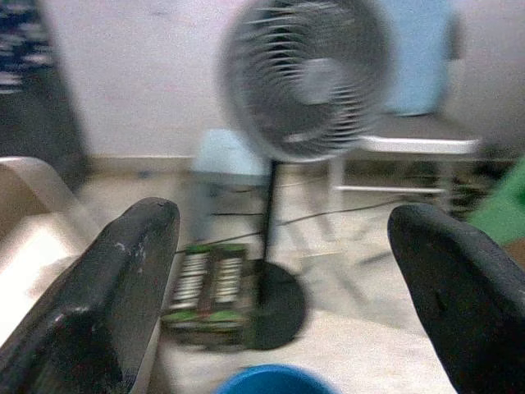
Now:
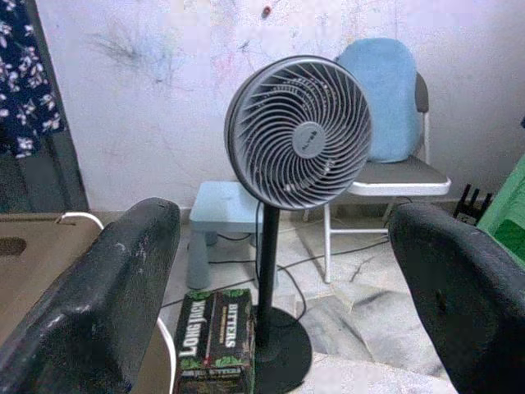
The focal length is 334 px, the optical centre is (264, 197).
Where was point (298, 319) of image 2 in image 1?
[299, 275]
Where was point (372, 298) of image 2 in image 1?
[377, 258]
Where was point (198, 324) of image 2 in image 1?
[198, 277]
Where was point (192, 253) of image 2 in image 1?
[193, 203]
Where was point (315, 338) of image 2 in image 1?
[315, 295]
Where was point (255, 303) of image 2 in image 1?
[258, 257]
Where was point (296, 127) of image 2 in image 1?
[304, 65]
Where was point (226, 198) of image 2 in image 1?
[231, 148]
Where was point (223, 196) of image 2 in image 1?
[228, 146]
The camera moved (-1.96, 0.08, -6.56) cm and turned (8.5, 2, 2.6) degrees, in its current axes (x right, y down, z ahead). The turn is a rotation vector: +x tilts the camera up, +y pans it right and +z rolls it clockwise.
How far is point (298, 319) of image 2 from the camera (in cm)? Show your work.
Match in image 1: (299, 275)
Lens distortion: small
Corrected for the turn = (299, 275) rotated by (-8.5, -2, -2.6) degrees = (293, 328)
Disparity in y = 328 − 319 = 9 px, too small to triangulate
Depth ≈ 104.0 cm
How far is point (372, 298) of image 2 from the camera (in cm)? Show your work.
Match in image 1: (377, 258)
Lens distortion: small
Corrected for the turn = (377, 258) rotated by (-8.5, -2, -2.6) degrees = (372, 305)
Disparity in y = 305 − 298 = 7 px, too small to triangulate
Depth ≈ 114.1 cm
